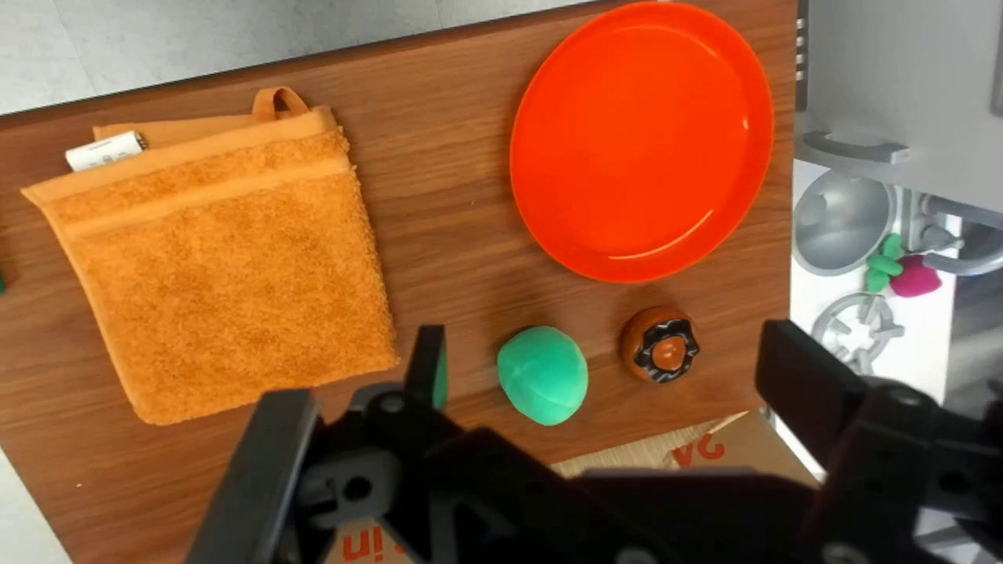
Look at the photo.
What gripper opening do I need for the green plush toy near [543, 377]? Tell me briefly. 62 mm
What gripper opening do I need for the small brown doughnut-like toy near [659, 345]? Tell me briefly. 60 mm
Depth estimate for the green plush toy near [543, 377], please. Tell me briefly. Somewhere near 393 mm.
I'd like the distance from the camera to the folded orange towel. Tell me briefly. Somewhere near 357 mm.
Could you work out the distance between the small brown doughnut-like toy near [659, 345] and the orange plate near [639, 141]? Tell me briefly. 154 mm
